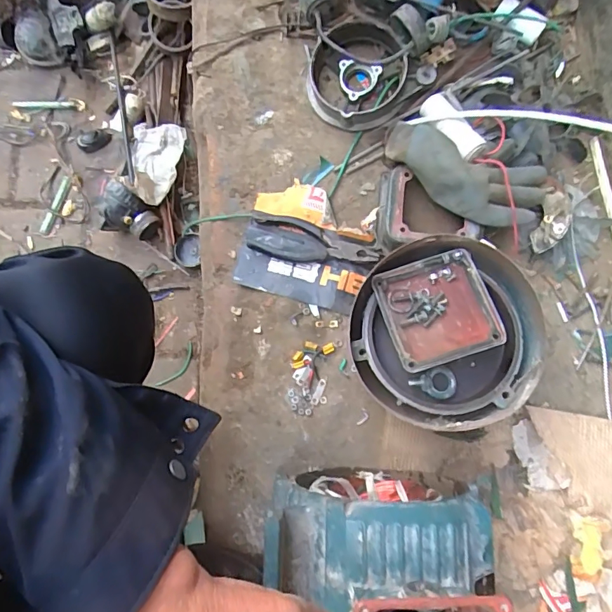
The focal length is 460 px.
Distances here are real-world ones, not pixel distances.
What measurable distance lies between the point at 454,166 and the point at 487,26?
0.711 ft

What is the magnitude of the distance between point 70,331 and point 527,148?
0.547 m

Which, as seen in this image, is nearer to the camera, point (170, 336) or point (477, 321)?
point (477, 321)

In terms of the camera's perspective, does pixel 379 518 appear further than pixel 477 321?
No

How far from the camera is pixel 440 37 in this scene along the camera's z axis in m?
0.550

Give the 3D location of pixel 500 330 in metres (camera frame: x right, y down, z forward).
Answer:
(0.197, 0.025, 0.467)

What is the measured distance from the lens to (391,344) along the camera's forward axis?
1.632 feet

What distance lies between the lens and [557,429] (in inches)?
20.83

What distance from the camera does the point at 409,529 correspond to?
0.347m

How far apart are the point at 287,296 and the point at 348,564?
311 mm

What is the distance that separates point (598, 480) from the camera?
0.516 meters

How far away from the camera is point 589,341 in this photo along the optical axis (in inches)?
21.69

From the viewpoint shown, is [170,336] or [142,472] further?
[170,336]

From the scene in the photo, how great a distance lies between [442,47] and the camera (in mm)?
567

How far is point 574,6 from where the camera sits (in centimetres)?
60.4

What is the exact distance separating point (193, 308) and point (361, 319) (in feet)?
1.138

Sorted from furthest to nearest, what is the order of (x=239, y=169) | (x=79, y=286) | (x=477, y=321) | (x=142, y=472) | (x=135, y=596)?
(x=239, y=169), (x=477, y=321), (x=79, y=286), (x=142, y=472), (x=135, y=596)

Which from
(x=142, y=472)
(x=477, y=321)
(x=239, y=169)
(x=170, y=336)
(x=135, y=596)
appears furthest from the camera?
(x=170, y=336)

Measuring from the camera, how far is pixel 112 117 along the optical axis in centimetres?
79.4

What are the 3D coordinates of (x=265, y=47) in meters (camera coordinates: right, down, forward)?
(-0.055, -0.354, 0.625)

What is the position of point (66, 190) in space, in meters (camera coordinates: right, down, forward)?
(-0.406, -0.197, 0.779)

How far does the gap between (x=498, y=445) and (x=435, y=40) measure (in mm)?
485

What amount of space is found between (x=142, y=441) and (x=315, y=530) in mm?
179
